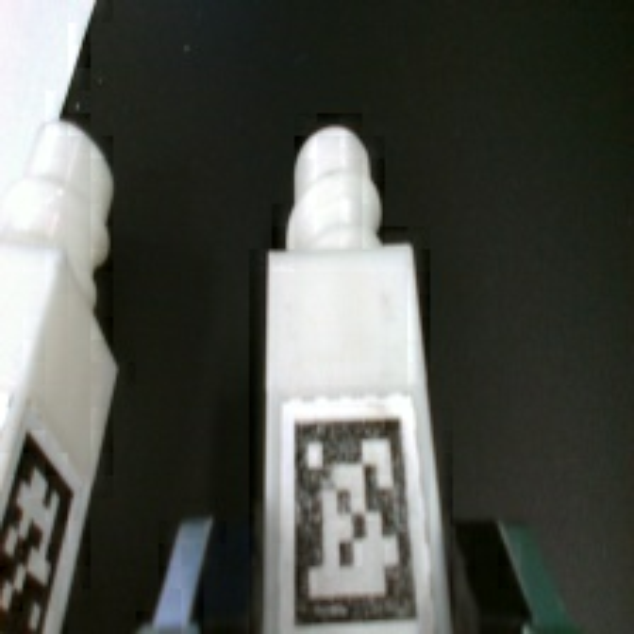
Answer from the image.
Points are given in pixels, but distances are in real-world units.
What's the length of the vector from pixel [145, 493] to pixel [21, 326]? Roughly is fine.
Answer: 35 millimeters.
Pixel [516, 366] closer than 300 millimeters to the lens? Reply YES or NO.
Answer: YES.
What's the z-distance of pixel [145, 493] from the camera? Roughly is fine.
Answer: 108 millimeters.
